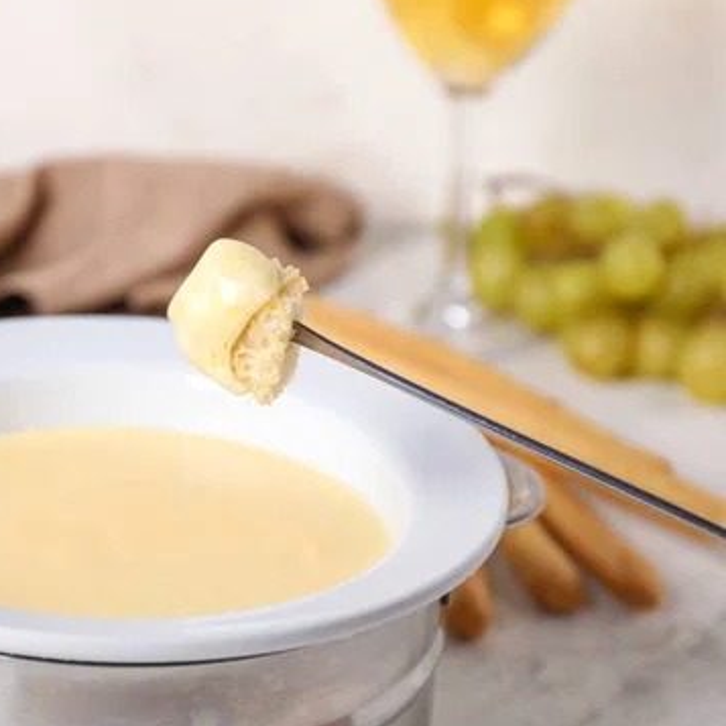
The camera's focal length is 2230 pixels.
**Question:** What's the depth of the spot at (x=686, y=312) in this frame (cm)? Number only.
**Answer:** 87.7

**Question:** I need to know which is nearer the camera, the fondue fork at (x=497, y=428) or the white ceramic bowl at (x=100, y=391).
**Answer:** fondue fork

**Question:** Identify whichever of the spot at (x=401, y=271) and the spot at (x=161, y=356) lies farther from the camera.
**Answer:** spot at (x=401, y=271)

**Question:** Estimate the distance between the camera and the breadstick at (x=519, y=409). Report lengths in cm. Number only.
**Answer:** 72.6

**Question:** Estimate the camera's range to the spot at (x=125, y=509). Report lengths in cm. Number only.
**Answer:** 61.2

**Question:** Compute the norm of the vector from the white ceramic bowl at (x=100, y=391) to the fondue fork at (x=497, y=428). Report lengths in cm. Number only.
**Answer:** 15.3

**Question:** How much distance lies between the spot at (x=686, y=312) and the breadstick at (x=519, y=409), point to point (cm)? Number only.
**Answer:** 18.1

